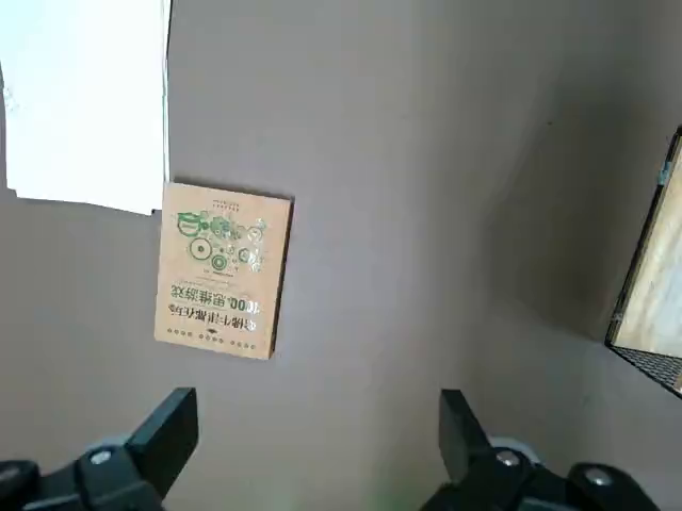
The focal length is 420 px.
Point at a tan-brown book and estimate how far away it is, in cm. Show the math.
Location: (224, 238)
Opposite edges: (208, 350), (228, 191)
Span in pixels = √((228 - 208)² + (350 - 191)²) = 160 px
Real span ≈ 23.1 cm
Distance = focal length × real span / span in pixels = 420 × 23.1 / 160 = 60.6 cm
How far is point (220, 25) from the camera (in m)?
0.518
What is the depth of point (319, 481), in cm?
64.9
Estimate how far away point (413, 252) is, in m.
0.565
